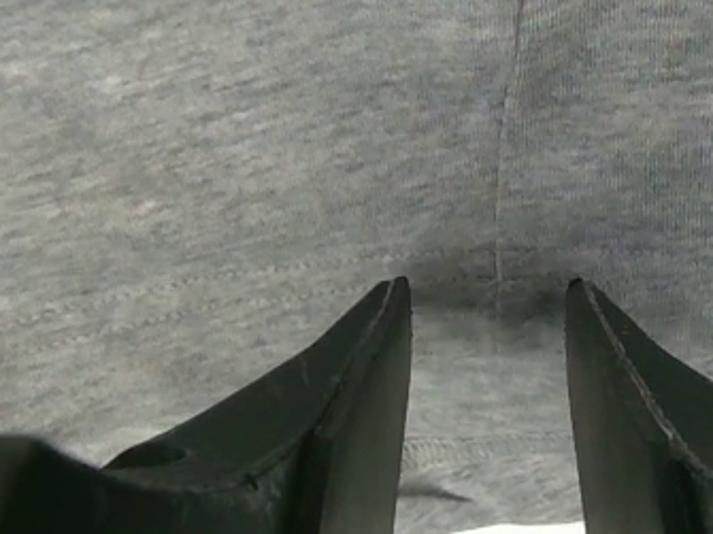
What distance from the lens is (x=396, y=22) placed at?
0.453 ft

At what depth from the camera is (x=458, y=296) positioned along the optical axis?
162 millimetres

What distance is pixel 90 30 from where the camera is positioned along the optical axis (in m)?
0.16

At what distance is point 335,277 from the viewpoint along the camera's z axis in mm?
170

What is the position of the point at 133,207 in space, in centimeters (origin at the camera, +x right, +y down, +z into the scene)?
(-4.4, -1.2, 17.7)

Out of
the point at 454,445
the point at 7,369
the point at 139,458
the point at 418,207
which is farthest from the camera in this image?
the point at 7,369

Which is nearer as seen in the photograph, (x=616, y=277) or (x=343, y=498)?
(x=343, y=498)

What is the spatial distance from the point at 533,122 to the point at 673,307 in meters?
0.04

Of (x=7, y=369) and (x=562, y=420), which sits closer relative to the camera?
(x=562, y=420)

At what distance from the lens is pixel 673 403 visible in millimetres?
87

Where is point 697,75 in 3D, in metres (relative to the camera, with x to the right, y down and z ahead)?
(0.053, -0.030, 0.124)

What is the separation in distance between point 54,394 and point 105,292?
3.3 cm

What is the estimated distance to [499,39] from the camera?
0.13m

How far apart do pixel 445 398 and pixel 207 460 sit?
106mm

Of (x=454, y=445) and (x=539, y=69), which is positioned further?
(x=454, y=445)

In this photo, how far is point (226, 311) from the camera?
7.22 inches

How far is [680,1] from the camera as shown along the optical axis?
0.12 meters

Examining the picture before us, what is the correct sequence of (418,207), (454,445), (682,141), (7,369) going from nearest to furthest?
(682,141)
(418,207)
(454,445)
(7,369)

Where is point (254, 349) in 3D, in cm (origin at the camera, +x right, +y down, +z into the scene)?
(-2.1, 1.7, 18.6)

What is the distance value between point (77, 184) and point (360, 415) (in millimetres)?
107

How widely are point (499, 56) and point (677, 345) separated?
0.210ft

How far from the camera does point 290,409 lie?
0.09m
